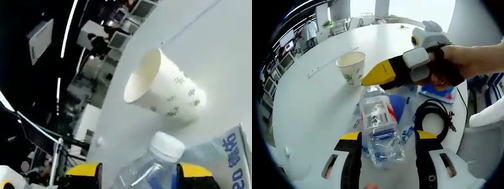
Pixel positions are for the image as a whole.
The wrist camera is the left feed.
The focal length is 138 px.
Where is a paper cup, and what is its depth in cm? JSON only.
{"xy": [164, 94], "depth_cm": 12.2}
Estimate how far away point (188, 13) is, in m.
0.285
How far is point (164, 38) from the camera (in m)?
0.363
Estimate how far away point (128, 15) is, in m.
2.976
